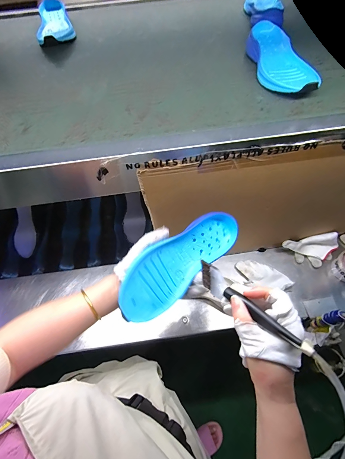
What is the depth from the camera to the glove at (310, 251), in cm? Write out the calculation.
Opposite edges: (282, 246), (338, 235)
True size parallel to the image plane ≈ 17.3 cm
Apparent size = √((338 − 282)² + (246 − 235)²) = 57 px
Focal length ≈ 240 px
Depth = focal length × true size ÷ apparent size = 240 × 17.3 ÷ 57 = 72.8 cm
